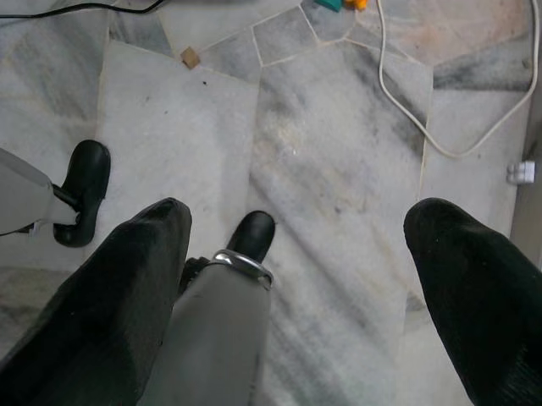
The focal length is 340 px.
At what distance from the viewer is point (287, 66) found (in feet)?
2.063

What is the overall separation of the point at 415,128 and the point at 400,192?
0.396 feet

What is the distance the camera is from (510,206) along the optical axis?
638 mm

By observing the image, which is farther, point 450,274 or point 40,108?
point 40,108

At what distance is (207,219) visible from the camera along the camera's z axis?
632 mm

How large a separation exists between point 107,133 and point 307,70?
382 millimetres

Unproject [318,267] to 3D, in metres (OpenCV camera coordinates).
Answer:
(0.086, 0.128, 0.638)

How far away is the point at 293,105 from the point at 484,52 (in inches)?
14.44

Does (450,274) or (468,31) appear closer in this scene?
(450,274)

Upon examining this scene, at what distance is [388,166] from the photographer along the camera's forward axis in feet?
2.093

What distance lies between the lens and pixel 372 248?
0.640 m

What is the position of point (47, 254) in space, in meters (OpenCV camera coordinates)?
(-0.406, 0.101, 0.620)

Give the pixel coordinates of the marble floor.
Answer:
(339,169)

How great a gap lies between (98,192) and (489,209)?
0.717 metres

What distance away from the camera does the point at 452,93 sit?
0.633m

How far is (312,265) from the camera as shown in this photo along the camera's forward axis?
0.638 metres

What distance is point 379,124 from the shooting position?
2.085 ft
